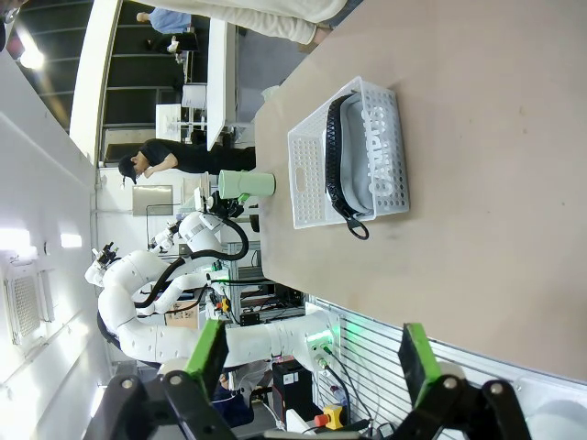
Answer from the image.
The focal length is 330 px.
> Quick one: depth of the point at [415, 299], in mm? Answer in a sentence.
The camera is separated from the point at [415, 299] by 546 mm.
> Is it the case that the point at [526, 178] lies farther from the camera than the point at [128, 85]? (yes/no)
No
> Tell me: the point at [98, 14] or the point at [405, 314], which is nearer the camera? Answer in a sentence.
Of the point at [98, 14] and the point at [405, 314], the one in front from the camera's view is the point at [405, 314].
> How far does the point at [427, 16] lie from the point of view of this shot, in mm? Answer in a sentence.
Measured from the camera, the point at [427, 16] is 392 mm away.
> Tell me the distance from the camera to the point at [561, 301]. (in mm) Answer in a sentence.
In this image, the depth of the point at [561, 301] is roughly 271 mm.
> If you measured straight from the point at [415, 299] to the point at [561, 301] with a ruler, what would you get, in mm? Answer in a sentence.
The real-world distance between the point at [415, 299] and the point at [561, 301] is approximately 288 mm.
